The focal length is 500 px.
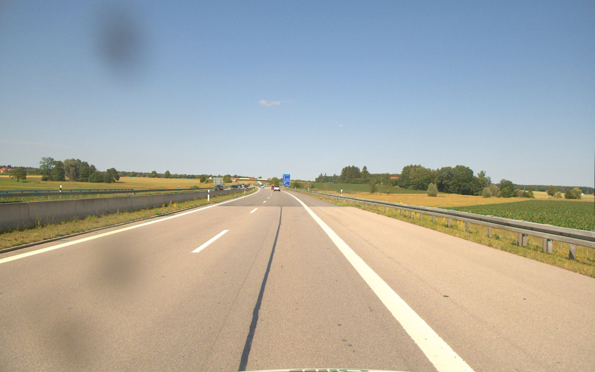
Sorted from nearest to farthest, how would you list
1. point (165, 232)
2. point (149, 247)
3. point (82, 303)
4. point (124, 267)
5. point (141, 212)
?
1. point (82, 303)
2. point (124, 267)
3. point (149, 247)
4. point (165, 232)
5. point (141, 212)

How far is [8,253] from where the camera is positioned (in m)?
12.0

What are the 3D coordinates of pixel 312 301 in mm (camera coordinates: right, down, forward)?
(133, 1536, 6795)

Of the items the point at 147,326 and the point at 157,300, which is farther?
the point at 157,300

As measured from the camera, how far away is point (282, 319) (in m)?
5.88

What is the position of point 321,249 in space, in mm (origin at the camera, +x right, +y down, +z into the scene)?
(468, 1588, 12494)

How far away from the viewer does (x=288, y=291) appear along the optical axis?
7.54 m

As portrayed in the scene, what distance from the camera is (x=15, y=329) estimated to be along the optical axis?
5.42 meters

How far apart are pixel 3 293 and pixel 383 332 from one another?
5538mm

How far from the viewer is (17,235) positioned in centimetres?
1401

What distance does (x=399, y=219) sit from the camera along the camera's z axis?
962 inches

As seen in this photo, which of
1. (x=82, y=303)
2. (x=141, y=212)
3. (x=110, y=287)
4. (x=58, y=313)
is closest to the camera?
(x=58, y=313)

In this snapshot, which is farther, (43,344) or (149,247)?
(149,247)

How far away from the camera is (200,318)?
229 inches

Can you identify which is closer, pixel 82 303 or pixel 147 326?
pixel 147 326

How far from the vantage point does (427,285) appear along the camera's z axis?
26.1 ft

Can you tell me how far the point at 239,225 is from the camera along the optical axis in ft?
67.3

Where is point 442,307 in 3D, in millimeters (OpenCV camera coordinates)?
(1820, 1548, 6514)

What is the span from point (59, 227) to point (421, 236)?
11.9 meters

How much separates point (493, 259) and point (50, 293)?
28.2 ft

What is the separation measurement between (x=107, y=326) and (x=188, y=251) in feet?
22.0

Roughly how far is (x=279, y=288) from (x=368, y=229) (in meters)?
11.3

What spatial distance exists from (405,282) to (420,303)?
1.43 meters
